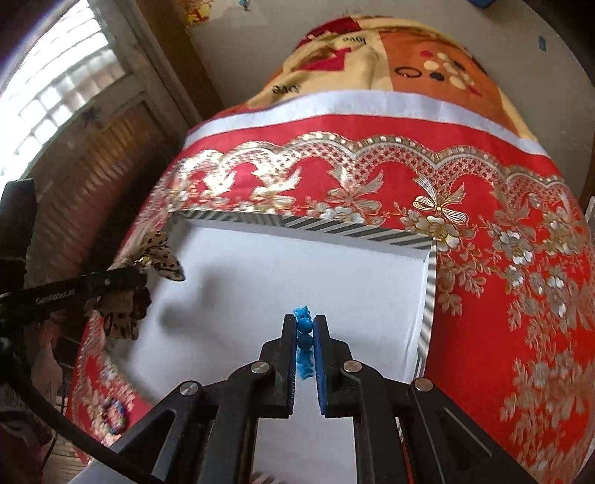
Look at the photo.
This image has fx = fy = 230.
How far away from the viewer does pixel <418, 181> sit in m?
0.239 m

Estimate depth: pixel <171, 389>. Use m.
0.195 m

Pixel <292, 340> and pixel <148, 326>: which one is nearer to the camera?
pixel <292, 340>

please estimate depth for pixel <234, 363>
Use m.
0.196 m

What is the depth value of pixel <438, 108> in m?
0.223 m

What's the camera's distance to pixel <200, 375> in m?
0.198 m

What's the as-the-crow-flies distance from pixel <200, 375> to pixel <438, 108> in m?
0.445 m

